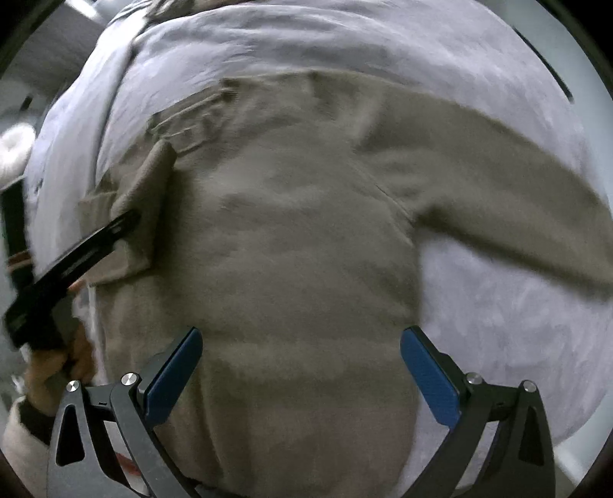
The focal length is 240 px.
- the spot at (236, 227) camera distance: 21.7 cm
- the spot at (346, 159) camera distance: 19.5 cm
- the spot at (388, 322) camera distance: 17.2 cm
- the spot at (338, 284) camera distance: 18.7 cm
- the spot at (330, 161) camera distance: 19.9 cm
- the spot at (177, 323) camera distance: 22.5 cm
